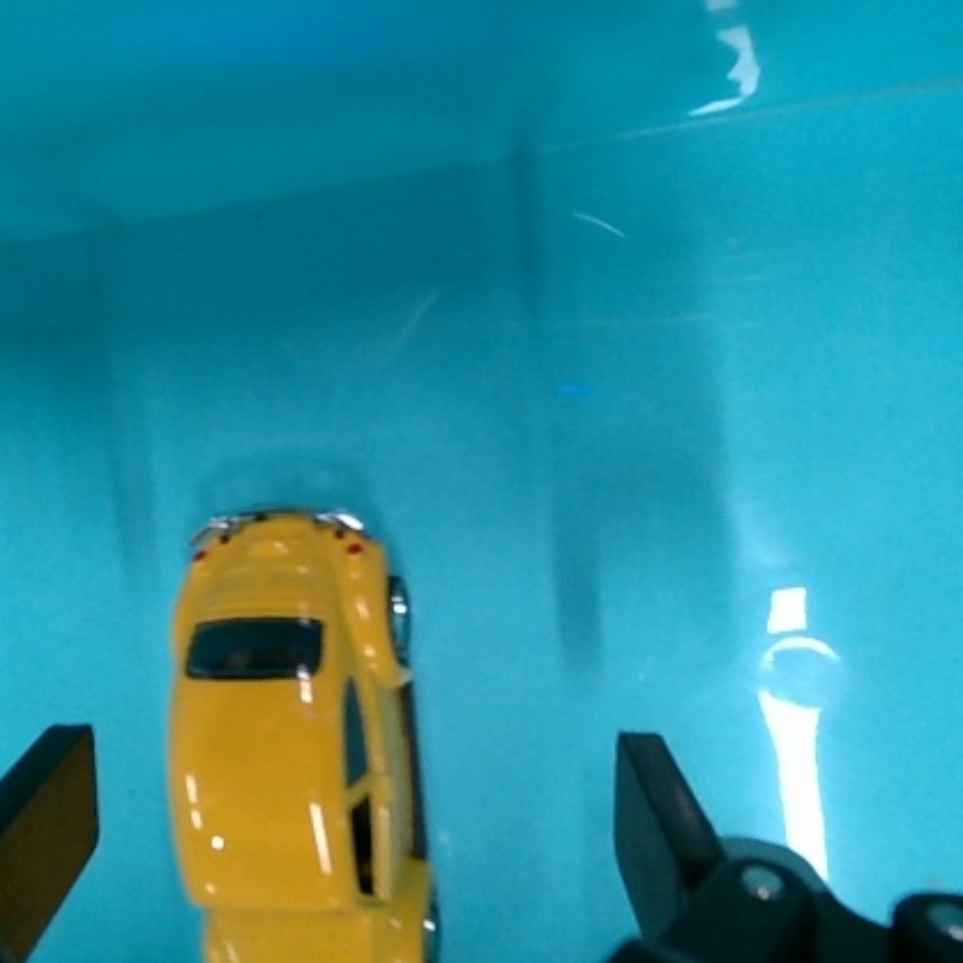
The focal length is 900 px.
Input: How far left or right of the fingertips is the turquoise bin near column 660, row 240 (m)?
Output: right 0.06 metres
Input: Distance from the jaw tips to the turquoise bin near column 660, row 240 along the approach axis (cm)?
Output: 2 centimetres
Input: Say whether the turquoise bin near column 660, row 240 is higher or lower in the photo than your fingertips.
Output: higher
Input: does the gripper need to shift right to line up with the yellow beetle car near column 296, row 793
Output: no
